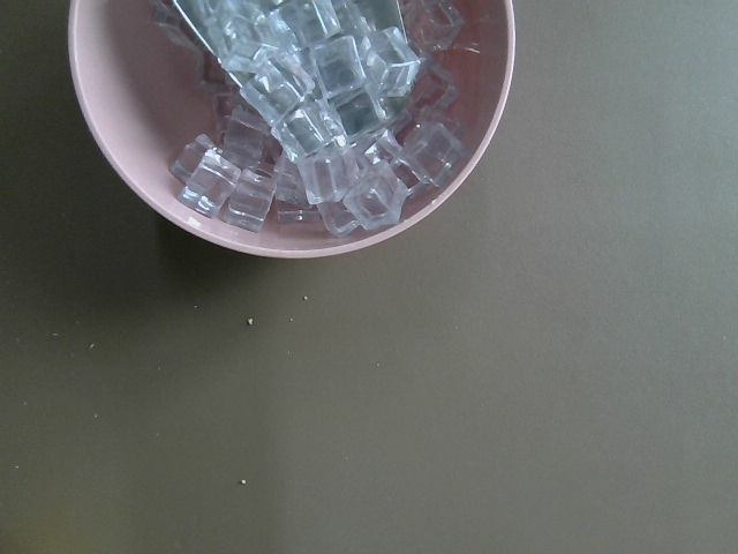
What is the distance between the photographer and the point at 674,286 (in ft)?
1.109

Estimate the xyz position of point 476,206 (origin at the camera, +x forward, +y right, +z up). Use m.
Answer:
(0.335, 0.067, 0.044)

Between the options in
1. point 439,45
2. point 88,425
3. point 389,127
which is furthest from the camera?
point 88,425

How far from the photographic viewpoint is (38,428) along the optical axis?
1.072 feet

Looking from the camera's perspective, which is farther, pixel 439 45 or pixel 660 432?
pixel 660 432

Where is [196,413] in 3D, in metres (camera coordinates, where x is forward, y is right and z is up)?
(0.330, -0.107, -0.086)

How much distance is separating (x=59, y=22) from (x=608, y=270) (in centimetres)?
37.6

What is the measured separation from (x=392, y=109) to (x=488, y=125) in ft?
0.160

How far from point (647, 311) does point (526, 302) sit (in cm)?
7.7

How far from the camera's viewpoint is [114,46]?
0.845 feet

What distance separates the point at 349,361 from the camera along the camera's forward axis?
0.332 metres

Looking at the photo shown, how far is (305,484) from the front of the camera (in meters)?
0.331

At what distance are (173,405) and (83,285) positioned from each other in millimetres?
92

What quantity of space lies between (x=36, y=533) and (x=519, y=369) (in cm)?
31.6

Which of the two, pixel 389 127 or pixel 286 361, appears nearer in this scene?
pixel 389 127

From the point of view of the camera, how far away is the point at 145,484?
0.329m

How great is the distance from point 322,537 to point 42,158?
29.1 cm

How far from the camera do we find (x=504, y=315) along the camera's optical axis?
0.335m

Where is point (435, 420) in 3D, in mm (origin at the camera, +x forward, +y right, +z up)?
(334, 41, -91)

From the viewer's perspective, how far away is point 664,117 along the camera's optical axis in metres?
0.339

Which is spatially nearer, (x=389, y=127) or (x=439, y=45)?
(x=389, y=127)

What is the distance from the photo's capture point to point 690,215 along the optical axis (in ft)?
1.111

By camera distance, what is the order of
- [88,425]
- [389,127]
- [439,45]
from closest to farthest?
[389,127] < [439,45] < [88,425]
